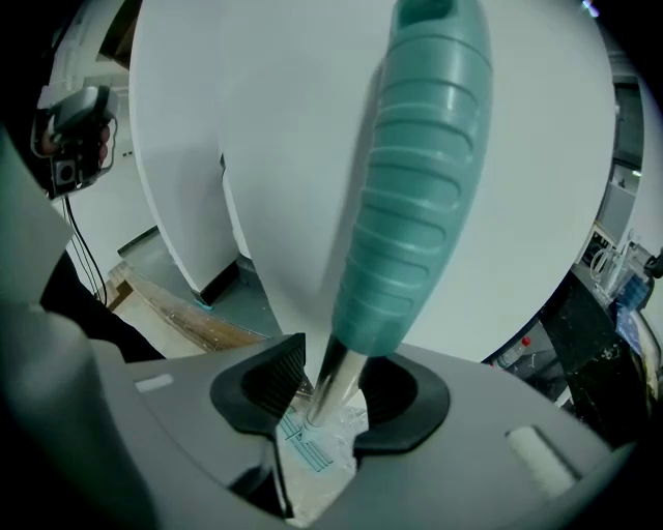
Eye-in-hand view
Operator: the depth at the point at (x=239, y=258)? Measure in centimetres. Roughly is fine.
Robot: Looks like 78 cm.
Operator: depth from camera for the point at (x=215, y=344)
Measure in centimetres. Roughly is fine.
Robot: Looks like 60 cm.
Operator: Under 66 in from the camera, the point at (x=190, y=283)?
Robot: Yes
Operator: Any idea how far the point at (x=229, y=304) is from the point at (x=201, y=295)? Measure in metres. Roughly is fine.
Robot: Looks like 0.17 m.
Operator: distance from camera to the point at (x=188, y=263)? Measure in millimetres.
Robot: About 623 mm.
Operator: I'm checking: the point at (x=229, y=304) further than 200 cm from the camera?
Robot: No
